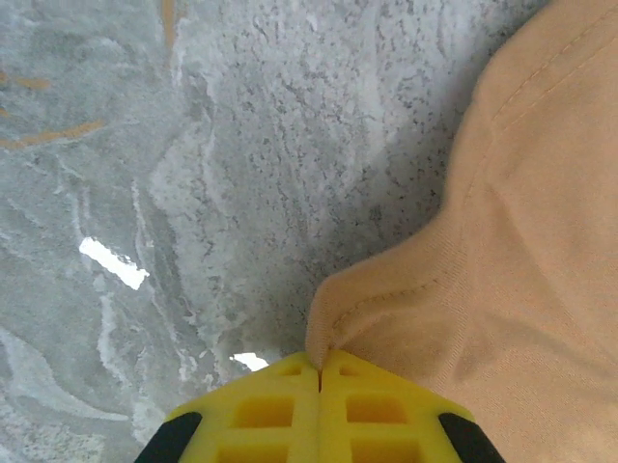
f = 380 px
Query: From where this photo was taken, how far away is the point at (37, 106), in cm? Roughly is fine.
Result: Somewhere near 8cm.
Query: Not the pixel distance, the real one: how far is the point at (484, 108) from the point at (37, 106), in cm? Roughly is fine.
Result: Approximately 10cm.
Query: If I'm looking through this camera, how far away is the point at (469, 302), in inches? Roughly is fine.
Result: The camera is 4in from the point at (469, 302).
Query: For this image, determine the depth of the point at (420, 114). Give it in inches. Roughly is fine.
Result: Estimated at 3in.
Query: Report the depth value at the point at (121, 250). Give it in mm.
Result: 88mm from the camera.
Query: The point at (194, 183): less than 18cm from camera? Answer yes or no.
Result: Yes
